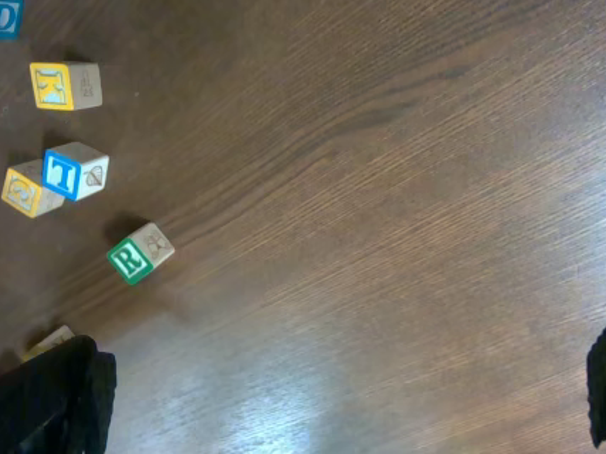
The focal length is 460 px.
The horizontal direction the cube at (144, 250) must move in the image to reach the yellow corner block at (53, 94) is left.
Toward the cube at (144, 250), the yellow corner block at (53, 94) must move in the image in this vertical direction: down.
